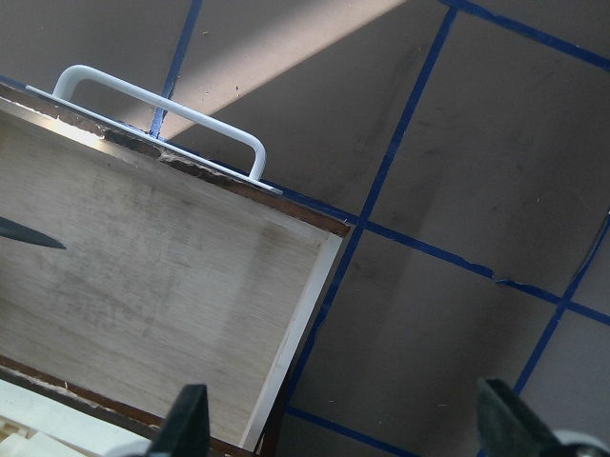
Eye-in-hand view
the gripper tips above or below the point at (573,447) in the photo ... above
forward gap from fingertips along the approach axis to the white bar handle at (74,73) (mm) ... 179
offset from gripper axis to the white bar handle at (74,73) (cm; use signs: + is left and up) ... (+18.4, +15.5)
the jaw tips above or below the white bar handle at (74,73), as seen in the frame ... below
